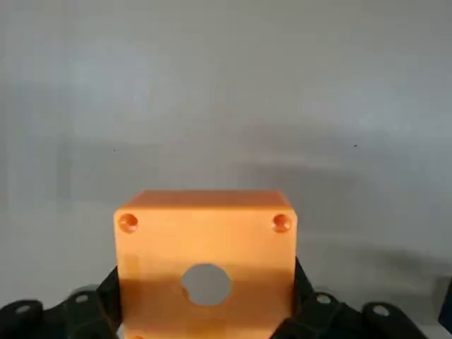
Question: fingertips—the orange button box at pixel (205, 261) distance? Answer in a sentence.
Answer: The fingertips are 1.6 inches from the orange button box at pixel (205, 261).

